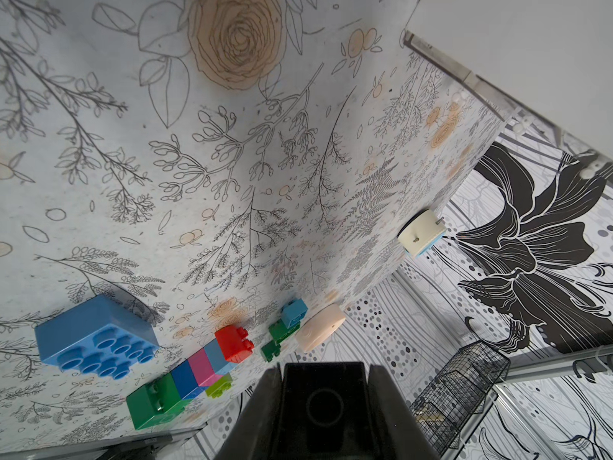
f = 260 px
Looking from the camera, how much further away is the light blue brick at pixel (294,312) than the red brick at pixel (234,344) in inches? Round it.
3
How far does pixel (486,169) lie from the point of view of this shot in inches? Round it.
21
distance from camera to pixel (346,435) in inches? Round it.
3
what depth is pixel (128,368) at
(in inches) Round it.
7
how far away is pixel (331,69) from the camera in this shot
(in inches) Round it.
5
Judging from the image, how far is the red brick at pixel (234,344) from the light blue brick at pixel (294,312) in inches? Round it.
4
